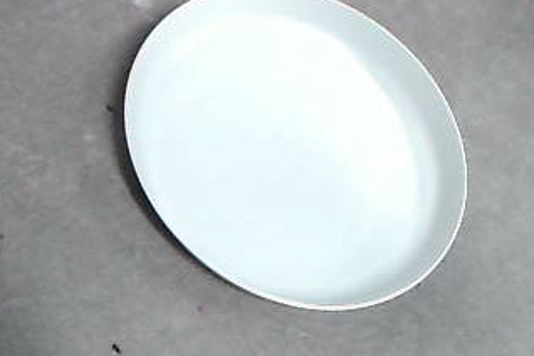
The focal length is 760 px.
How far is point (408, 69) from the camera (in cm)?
43.6
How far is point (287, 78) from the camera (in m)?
0.419
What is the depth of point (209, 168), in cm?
38.2
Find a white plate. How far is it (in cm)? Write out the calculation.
Pixel: (298, 151)
Opposite edges: (166, 18), (425, 276)
Size in the image = √((425 − 166)² + (276 − 18)²) = 366 px
True size ≈ 18.7 cm
Distance from the camera = focal length × true size ÷ size in the image = 760 × 18.7 ÷ 366 = 38.8 cm
